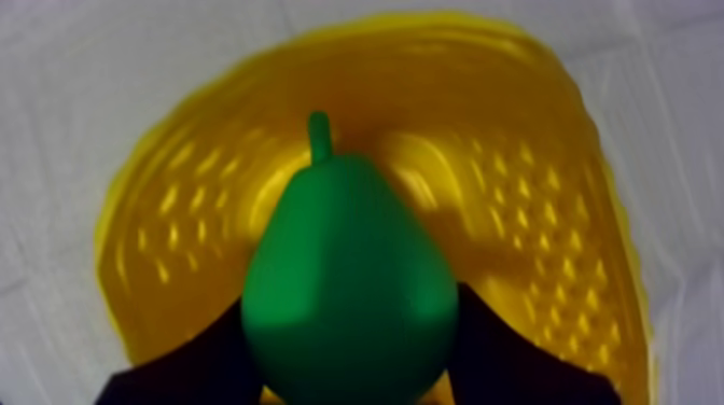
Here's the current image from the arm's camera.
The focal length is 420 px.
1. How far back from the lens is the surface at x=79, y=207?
The camera is 21.6 centimeters from the surface at x=79, y=207.
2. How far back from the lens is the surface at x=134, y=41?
The camera is 22.0 centimeters from the surface at x=134, y=41.
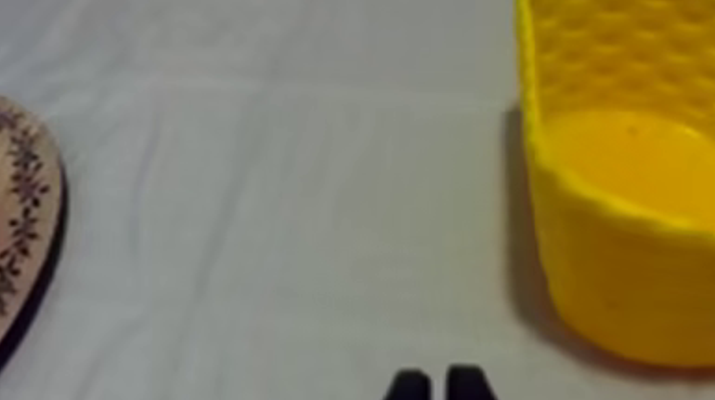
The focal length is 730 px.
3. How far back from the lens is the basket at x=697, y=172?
The camera is 39.4 centimeters from the basket at x=697, y=172.
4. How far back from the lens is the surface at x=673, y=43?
The camera is 39.6 centimeters from the surface at x=673, y=43.
